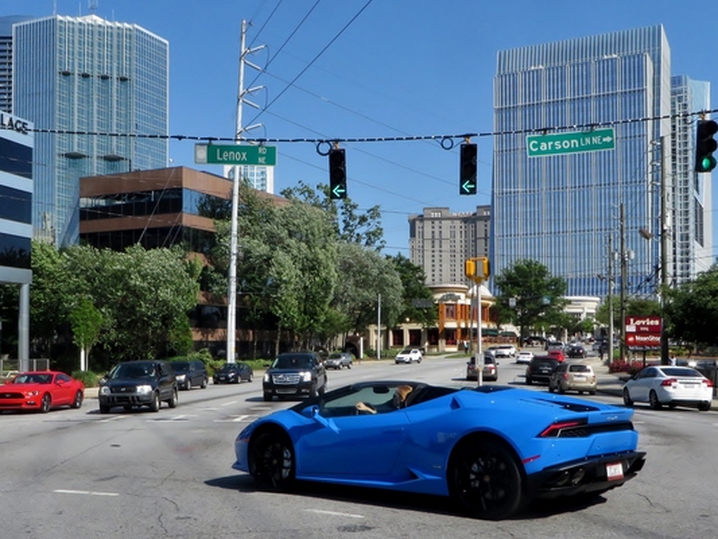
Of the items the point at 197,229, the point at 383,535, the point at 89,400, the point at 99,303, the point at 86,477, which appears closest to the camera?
the point at 383,535

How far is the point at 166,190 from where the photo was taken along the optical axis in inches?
2903

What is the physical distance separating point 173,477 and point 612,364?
54.2m

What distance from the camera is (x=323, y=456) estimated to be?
34.2 ft

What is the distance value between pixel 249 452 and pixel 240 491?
502 millimetres

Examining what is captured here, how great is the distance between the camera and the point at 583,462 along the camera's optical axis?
8981 mm

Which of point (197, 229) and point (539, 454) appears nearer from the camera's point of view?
point (539, 454)

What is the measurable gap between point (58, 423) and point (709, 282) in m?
29.6

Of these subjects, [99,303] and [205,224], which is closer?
[99,303]

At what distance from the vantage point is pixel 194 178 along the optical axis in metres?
74.2

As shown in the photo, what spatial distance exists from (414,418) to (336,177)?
1401 centimetres

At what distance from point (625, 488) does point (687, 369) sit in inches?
798

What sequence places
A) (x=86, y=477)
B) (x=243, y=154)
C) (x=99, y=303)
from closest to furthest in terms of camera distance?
(x=86, y=477) → (x=243, y=154) → (x=99, y=303)

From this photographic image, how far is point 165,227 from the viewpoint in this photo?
240ft

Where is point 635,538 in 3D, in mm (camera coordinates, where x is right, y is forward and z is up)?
(2499, 8388, -2432)

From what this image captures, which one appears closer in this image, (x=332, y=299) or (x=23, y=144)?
(x=23, y=144)

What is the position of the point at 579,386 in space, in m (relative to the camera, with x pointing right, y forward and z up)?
(9.20, 38.60, -4.85)

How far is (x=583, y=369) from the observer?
39.1m

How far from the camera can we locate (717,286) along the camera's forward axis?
40.7 metres

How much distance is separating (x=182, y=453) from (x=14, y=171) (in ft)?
164

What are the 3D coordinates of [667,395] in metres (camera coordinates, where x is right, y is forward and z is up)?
(9.71, 29.16, -3.96)

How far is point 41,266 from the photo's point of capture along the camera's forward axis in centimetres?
6783

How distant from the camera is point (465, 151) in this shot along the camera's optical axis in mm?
22568
